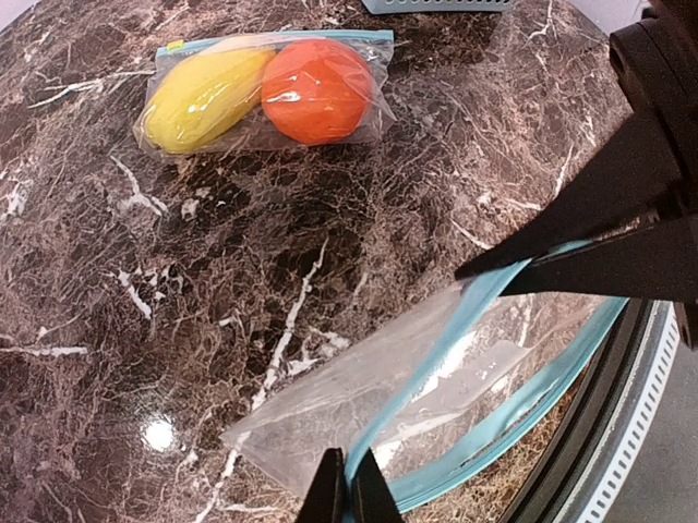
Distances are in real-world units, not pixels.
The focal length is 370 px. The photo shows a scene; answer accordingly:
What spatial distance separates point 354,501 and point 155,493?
8.18 inches

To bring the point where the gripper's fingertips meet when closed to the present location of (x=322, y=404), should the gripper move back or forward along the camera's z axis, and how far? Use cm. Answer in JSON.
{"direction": "forward", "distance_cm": 13.4}

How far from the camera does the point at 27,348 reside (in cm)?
20.0

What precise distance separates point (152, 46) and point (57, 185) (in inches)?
5.89

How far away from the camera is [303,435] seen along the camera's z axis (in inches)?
8.71

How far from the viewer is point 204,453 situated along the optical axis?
8.25 inches

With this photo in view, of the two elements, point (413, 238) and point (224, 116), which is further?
point (413, 238)

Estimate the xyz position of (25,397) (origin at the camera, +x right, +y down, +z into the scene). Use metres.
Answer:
(-0.227, 0.097, 0.192)

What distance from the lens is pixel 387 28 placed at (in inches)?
12.32

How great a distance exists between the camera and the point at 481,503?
9.01 inches

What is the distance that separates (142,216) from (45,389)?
146 millimetres

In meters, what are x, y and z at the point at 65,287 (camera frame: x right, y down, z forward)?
(-0.194, 0.017, 0.216)

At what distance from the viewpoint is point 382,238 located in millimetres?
262

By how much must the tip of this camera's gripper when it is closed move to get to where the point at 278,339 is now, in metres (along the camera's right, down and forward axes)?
(-0.042, -0.005, 0.143)

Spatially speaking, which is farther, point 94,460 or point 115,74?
point 115,74

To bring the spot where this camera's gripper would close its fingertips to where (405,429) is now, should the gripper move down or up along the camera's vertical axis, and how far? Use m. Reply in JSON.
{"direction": "down", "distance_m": 0.058}

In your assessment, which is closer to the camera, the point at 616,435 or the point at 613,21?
the point at 616,435

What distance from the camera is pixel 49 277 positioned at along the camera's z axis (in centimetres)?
21.5

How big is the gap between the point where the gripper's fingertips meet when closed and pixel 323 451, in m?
0.145

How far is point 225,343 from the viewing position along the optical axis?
0.228m

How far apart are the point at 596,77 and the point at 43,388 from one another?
2.152ft

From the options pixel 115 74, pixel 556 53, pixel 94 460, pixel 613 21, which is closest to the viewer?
pixel 94 460

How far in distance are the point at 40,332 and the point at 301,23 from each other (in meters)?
0.338

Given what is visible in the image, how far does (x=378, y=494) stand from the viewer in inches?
2.64

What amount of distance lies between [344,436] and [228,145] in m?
0.219

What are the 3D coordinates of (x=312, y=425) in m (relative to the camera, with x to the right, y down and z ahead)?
(-0.017, 0.103, 0.223)

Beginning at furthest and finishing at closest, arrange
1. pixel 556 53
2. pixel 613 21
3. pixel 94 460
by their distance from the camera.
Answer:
pixel 613 21 → pixel 556 53 → pixel 94 460
